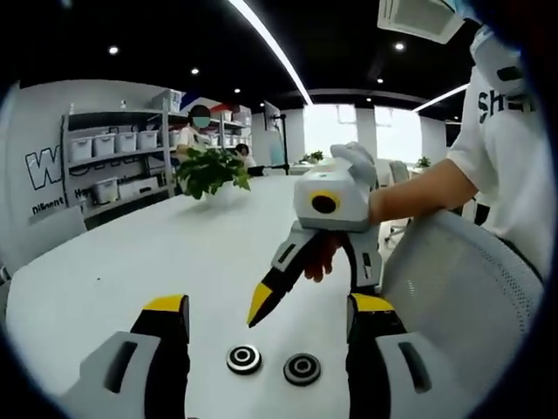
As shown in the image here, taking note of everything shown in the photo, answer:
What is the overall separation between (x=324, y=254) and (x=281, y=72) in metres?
4.638

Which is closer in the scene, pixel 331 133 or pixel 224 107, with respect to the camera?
pixel 224 107

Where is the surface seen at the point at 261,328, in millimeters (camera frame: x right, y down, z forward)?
(-22, 170, 233)

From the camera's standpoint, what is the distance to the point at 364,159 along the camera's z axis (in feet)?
0.506

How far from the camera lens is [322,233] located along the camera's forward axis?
20.6 cm

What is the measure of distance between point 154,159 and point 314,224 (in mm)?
3051

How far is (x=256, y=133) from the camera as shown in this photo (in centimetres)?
554.1

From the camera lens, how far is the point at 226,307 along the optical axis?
275 mm

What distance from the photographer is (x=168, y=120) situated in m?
2.352

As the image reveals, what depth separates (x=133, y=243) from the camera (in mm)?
509

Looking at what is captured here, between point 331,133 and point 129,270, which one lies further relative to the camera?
point 331,133

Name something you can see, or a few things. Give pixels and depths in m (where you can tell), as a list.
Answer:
- white wall (39,175)
- green plant (210,170): 0.770 m
- grey mesh chair (453,289)
- ceiling (175,36)

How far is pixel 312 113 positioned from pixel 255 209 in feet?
17.585

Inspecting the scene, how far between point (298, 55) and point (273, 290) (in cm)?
423.9

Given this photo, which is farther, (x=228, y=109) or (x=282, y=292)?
(x=228, y=109)

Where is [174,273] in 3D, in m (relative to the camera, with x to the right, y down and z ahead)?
(-0.233, 0.140, 0.363)

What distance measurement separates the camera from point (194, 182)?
780 mm

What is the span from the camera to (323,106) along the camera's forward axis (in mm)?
4881
